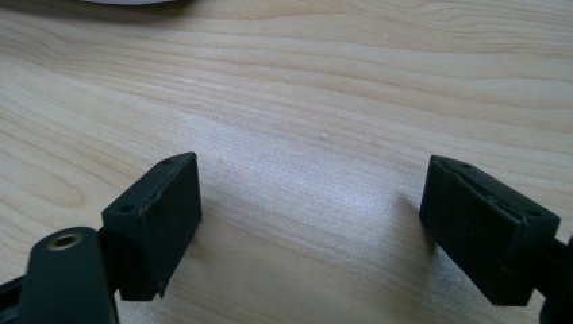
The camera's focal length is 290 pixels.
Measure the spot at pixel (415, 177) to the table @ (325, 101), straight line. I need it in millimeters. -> 47 mm
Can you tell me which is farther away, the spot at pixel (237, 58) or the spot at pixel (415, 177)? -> the spot at pixel (237, 58)
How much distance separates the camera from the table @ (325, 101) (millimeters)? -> 125 mm
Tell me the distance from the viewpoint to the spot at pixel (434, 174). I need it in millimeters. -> 84 mm
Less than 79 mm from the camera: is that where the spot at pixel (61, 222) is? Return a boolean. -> false
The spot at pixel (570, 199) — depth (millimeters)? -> 105 mm
